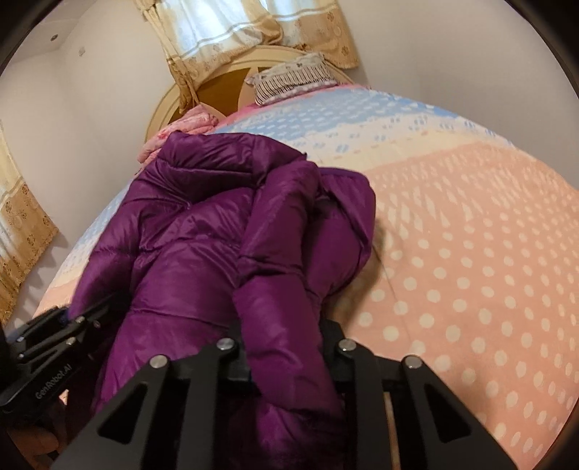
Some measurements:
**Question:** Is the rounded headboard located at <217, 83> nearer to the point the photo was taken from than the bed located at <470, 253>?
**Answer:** no

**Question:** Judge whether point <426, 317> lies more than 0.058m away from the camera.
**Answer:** yes

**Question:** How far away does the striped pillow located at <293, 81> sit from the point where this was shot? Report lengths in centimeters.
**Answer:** Its depth is about 114.9cm.

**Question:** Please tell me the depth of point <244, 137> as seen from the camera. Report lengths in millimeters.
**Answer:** Around 160mm.

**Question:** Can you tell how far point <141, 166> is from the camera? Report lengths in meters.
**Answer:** 1.760m or so.

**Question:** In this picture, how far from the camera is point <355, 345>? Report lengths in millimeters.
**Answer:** Depth: 76mm.

